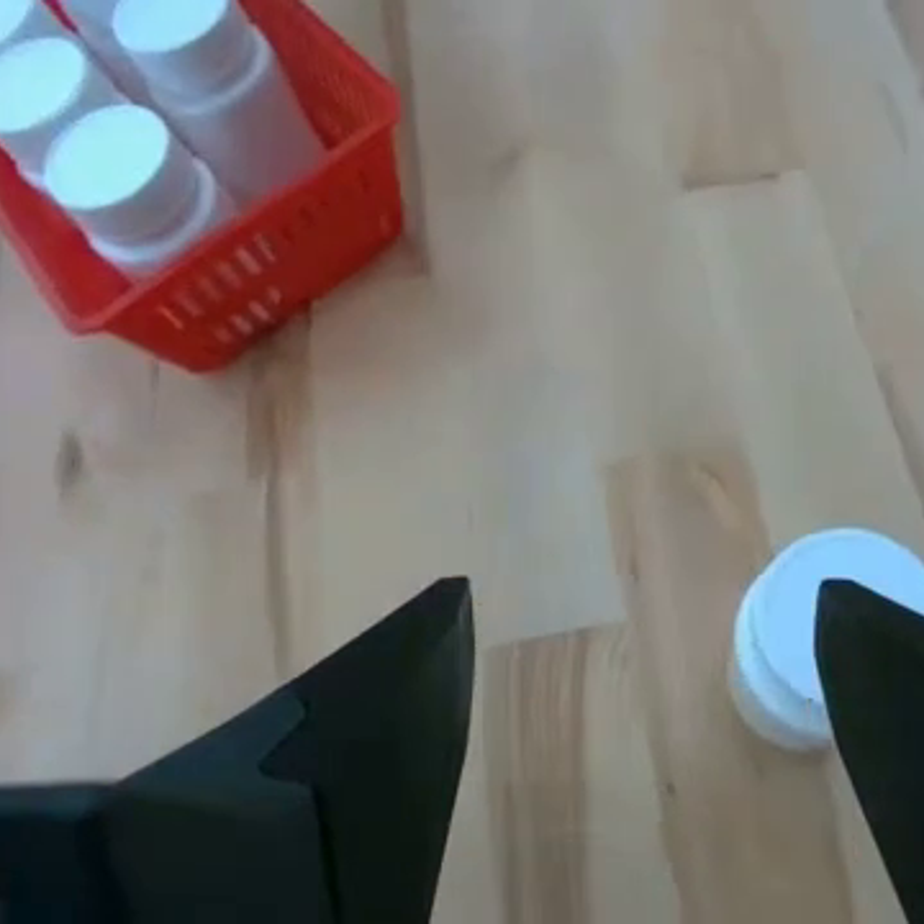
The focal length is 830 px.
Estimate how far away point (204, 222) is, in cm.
23.4
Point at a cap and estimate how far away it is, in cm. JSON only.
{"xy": [37, 88], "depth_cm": 23.4}
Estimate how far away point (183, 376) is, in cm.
28.0
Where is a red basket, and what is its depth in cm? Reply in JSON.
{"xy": [196, 311], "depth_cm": 24.4}
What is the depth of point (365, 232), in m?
0.27
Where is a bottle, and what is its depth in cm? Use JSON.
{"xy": [145, 201], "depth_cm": 21.8}
